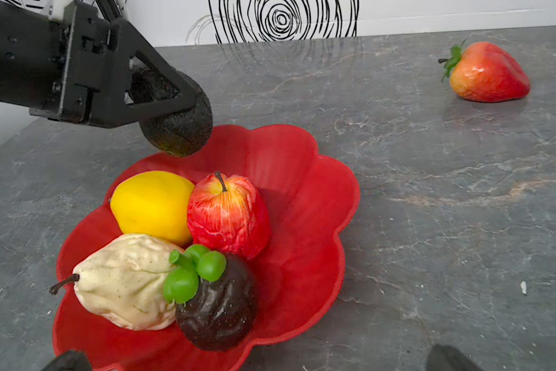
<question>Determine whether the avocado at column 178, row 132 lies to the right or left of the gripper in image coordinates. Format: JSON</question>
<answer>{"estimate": "left"}</answer>
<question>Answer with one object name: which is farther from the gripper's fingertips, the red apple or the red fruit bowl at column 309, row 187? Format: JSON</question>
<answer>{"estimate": "red fruit bowl"}</answer>
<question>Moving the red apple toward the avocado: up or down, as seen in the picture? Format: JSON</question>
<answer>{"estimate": "up"}</answer>
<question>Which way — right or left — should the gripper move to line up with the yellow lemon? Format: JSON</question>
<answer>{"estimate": "left"}</answer>
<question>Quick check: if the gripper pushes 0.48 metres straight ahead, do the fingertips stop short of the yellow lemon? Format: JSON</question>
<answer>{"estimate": false}</answer>
